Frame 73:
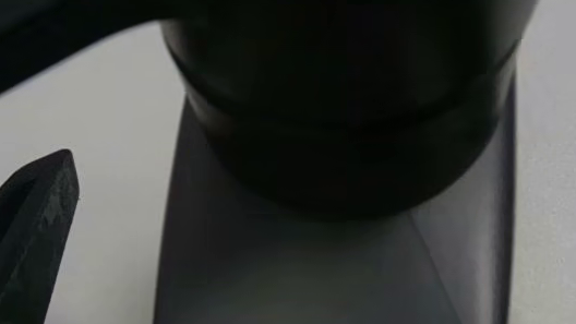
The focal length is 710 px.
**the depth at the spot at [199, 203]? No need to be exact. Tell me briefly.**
0.08 m or so.

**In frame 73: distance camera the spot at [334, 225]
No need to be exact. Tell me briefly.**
The camera is 0.07 m from the spot at [334, 225].

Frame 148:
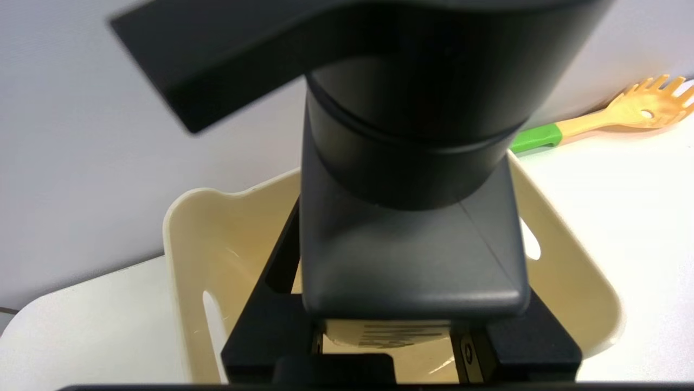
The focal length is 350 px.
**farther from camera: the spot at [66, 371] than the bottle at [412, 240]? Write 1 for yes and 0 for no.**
1

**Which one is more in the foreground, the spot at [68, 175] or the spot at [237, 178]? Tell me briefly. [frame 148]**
Closer: the spot at [68, 175]

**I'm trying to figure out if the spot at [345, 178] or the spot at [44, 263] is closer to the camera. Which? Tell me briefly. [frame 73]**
It looks like the spot at [345, 178] is nearer.

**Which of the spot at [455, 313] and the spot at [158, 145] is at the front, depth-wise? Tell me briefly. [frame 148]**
The nearer one is the spot at [455, 313].

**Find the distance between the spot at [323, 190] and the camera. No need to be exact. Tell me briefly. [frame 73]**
I'd estimate 0.07 m.

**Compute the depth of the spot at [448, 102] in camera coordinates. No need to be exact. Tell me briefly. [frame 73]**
It's 0.06 m away.

